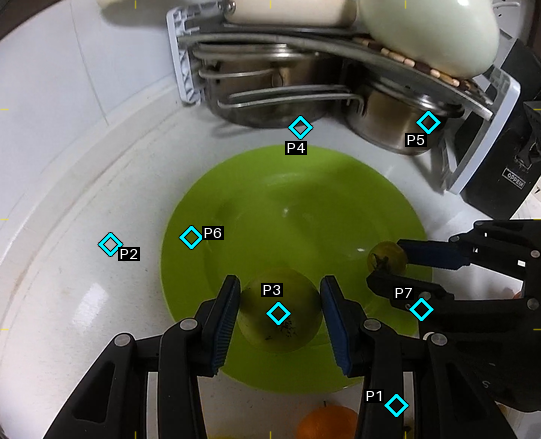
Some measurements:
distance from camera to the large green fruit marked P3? 0.105 metres
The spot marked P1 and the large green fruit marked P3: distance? 0.073 metres
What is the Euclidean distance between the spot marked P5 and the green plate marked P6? 0.289 metres
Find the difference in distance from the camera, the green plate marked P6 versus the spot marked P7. 0.091 metres
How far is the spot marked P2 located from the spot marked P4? 0.268 metres
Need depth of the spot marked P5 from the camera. 0.216 metres
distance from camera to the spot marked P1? 0.038 metres
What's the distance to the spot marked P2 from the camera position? 0.191 metres
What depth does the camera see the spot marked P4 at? 0.291 metres
